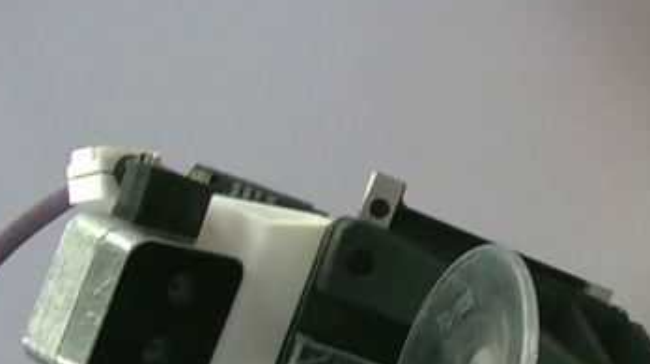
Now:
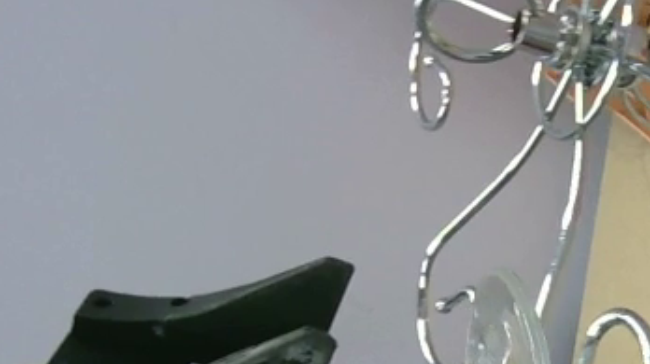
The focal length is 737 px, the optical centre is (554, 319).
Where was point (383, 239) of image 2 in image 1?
[549, 226]
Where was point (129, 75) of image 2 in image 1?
[384, 38]
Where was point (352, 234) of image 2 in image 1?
[524, 215]
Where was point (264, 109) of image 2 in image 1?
[482, 90]
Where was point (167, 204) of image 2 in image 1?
[382, 152]
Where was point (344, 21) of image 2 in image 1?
[567, 32]
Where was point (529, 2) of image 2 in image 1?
out of view
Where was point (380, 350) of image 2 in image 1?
hidden
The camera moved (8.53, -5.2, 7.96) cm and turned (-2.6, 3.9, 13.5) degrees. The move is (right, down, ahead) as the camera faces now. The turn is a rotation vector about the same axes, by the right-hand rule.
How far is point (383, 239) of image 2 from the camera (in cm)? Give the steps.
Match in image 1: (549, 226)
Lens distortion: small
Without the rotation = (549, 226) rotated by (2.6, -3.9, -13.5) degrees = (473, 201)
Shift in x = 473 - 383 = 90 px
Pixels from centre = 473 - 554 = -81 px
Depth = (focal length × move right - pixels from centre × move ahead) / shift = (737 × 8.53 - (-81) × 7.96) / 90 = (6286.61 - (-644.76)) / 90 = 6931.37 / 90 = 77.0 cm
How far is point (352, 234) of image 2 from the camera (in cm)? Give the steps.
Match in image 1: (524, 215)
Lens distortion: small
Without the rotation = (524, 215) rotated by (2.6, -3.9, -13.5) degrees = (446, 196)
Shift in x = 446 - 352 = 94 px
Pixels from centre = 446 - 554 = -108 px
Depth = (focal length × move right - pixels from centre × move ahead) / shift = (737 × 8.53 - (-108) × 7.96) / 94 = (6286.61 - (-859.68)) / 94 = 7146.29 / 94 = 76.0 cm
